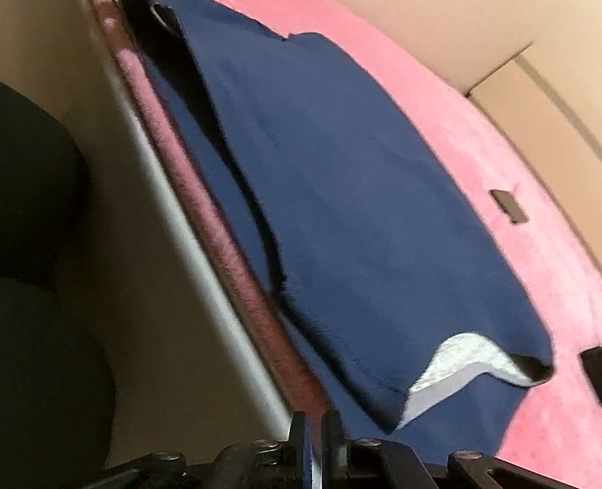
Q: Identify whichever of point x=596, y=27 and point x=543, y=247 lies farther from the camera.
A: point x=596, y=27
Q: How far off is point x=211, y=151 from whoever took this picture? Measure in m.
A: 0.203 m
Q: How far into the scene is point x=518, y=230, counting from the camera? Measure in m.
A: 0.663 m
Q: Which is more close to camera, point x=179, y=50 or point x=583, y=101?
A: point x=179, y=50
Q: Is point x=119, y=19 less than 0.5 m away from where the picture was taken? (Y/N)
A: Y
